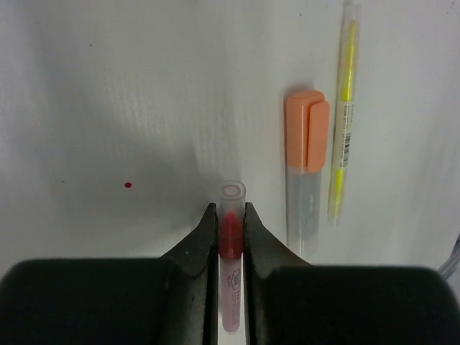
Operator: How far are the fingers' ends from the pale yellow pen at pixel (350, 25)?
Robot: roughly 5.0 in
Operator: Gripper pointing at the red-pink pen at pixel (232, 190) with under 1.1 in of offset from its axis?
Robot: yes
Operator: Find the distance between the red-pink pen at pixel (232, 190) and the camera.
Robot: roughly 5.4 in
